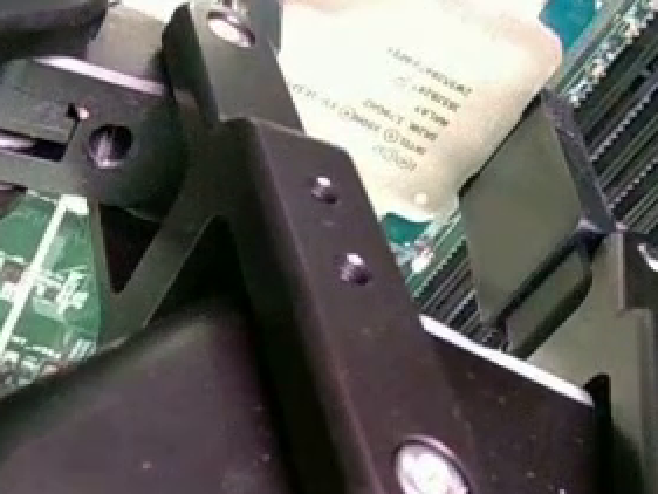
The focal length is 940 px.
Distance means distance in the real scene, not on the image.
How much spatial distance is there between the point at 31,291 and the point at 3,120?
10.1 cm

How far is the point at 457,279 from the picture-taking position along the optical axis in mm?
191

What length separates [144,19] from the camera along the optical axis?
0.116 meters

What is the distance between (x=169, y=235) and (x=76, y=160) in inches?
0.69

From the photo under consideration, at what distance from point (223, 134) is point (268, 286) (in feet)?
0.070

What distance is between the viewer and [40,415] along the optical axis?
0.192 feet

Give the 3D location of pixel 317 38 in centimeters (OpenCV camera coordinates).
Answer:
(-0.2, -3.1, 14.2)

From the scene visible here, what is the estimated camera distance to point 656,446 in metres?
0.079

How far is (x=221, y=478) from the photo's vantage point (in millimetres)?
61

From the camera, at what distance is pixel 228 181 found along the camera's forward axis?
0.086 metres

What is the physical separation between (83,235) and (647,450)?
13.3cm

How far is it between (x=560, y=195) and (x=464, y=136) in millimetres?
27

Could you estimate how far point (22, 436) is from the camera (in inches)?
2.21

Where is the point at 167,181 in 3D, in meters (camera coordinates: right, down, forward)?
(-0.019, -0.008, 0.111)

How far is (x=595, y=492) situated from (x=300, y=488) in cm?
3.0

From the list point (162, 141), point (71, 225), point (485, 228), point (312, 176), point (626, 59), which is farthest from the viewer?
point (71, 225)

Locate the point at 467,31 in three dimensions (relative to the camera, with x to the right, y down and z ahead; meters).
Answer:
(0.021, -0.032, 0.145)

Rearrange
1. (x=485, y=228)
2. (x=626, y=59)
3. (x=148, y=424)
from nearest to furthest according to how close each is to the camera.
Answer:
1. (x=148, y=424)
2. (x=485, y=228)
3. (x=626, y=59)

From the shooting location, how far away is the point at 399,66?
0.468 ft

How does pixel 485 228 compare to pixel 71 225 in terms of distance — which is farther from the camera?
pixel 71 225

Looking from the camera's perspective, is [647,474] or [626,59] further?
[626,59]

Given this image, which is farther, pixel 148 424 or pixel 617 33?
pixel 617 33

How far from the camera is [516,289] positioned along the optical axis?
5.00 inches
